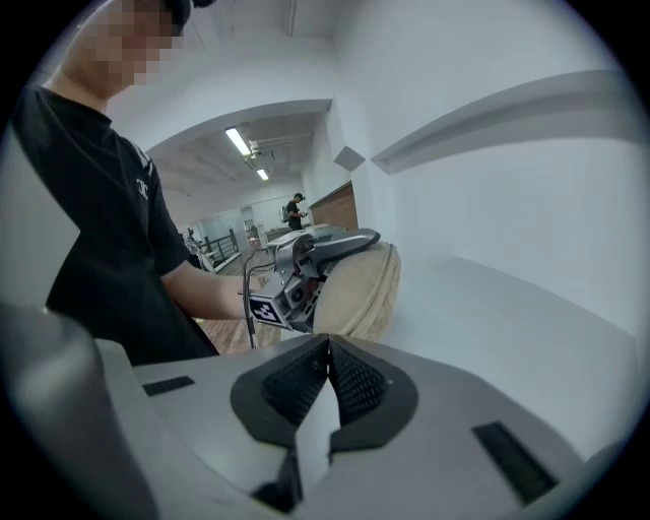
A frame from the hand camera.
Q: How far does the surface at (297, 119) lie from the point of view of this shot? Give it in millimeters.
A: 2382 mm
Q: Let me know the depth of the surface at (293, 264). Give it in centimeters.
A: 18.4 cm
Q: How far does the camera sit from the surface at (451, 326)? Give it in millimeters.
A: 358 mm
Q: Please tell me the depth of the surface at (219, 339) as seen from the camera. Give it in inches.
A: 65.3 in
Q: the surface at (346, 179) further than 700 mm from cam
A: yes
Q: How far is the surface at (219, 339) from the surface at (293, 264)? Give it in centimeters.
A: 228.4 cm
